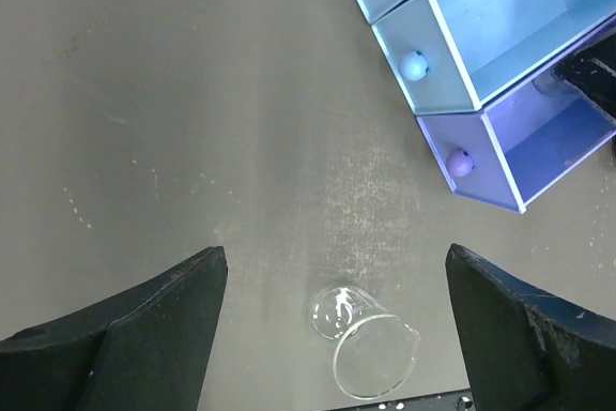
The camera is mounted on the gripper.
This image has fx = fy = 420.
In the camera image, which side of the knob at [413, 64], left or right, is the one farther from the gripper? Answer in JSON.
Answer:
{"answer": "right"}
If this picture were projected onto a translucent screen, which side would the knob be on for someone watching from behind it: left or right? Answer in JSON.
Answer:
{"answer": "left"}
